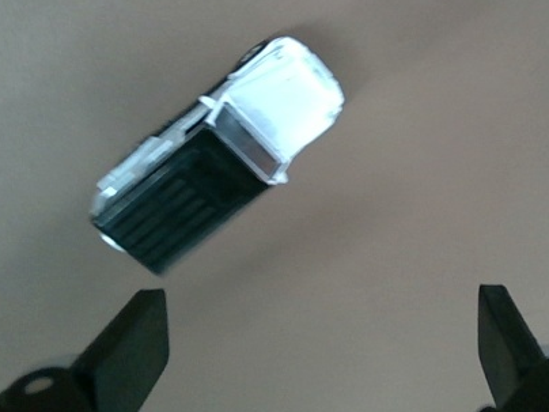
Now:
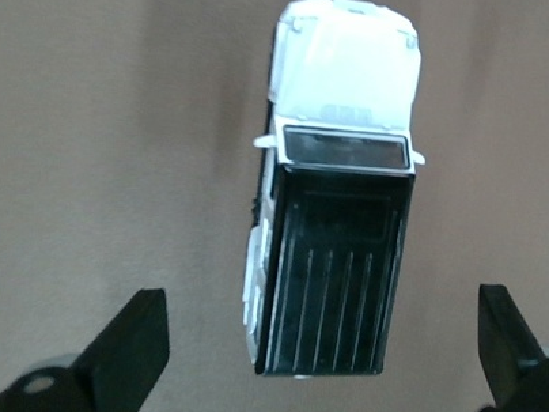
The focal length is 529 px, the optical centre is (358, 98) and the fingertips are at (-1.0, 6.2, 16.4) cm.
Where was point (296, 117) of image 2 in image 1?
[236, 103]
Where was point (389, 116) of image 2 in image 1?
[284, 142]
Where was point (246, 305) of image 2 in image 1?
[110, 177]
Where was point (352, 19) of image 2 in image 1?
[310, 77]
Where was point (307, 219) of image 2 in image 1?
[194, 162]
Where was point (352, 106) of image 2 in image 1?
[271, 121]
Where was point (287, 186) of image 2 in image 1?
[199, 135]
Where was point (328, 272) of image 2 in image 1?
[181, 198]
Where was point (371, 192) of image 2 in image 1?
[239, 176]
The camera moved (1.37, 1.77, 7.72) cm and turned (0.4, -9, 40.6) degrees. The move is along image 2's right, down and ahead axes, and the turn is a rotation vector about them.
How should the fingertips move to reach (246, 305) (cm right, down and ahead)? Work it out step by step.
Match in image 1: (110, 177)
Lens distortion: small
With the camera's turn undone = (110, 177) rotated by (-0.4, 9, -40.6) degrees = (303, 286)
Parallax in x = 303 - 246 = 57 px
Pixels from centre = 303 - 358 = -55 px
Depth = (focal length * move right - pixels from centre * move ahead) / parallax = (529 * 1.37 - (-55) * 7.72) / 57 = (724.73 - (-424.6)) / 57 = 1149.33 / 57 = 20.2 cm
Right of the camera = (x - centre x) * depth / focal length = (246 - 358) * 20.2 / 529 = -4.3 cm
Down from the camera = (y - centre y) * depth / focal length = (305 - 98) * 20.2 / 529 = 7.9 cm
Offset = (right, down, depth) - fingertips = (-4.3, 7.9, 20.2) - (-1.0, 6.2, 16.4) = (-3.3, 1.7, 3.8) cm
Between the fingers? no
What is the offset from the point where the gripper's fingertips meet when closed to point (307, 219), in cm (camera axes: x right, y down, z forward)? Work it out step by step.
Match in image 1: (194, 162)
Lens distortion: small
With the camera's turn undone = (194, 162) rotated by (-0.4, 9, -40.6) degrees = (354, 225)
Parallax in x = 354 - 307 = 47 px
Pixels from centre = 354 - 358 = -4 px
Depth = (focal length * move right - pixels from centre * move ahead) / parallax = (529 * 1.37 - (-4) * 7.72) / 47 = (724.73 - (-30.88)) / 47 = 755.61 / 47 = 16.1 cm
Right of the camera = (x - centre x) * depth / focal length = (307 - 358) * 16.1 / 529 = -1.6 cm
Down from the camera = (y - centre y) * depth / focal length = (219 - 98) * 16.1 / 529 = 3.7 cm
Offset = (right, down, depth) - fingertips = (-1.6, 3.7, 16.1) - (-1.0, 6.2, 16.4) = (-0.6, -2.5, -0.3) cm
Between the fingers? no
